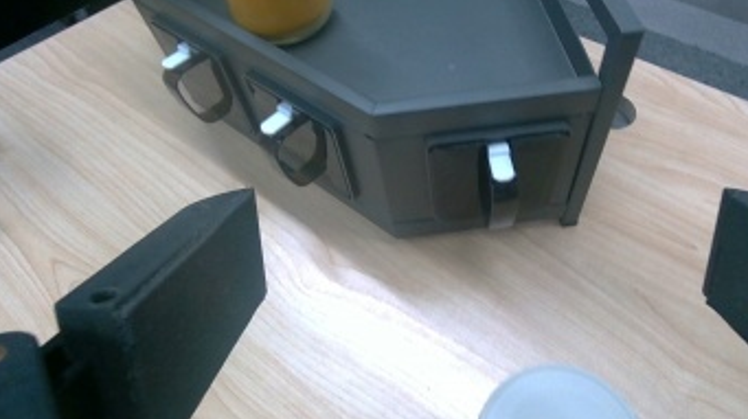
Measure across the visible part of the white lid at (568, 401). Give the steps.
Actual span ≈ 4.5 cm
Edges: (488, 401), (624, 401)
Apparent span = 624 − 488 = 136 px
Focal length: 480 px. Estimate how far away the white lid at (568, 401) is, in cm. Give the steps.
Depth = focal length × actual span / apparent span = 480 × 4.5 / 136 = 15.9 cm
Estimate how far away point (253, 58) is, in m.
0.284
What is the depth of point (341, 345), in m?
0.303
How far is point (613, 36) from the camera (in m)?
0.227
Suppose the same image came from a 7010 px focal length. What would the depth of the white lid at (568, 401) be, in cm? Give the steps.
Depth = focal length × actual span / apparent span = 7010 × 4.5 / 136 = 231.9 cm
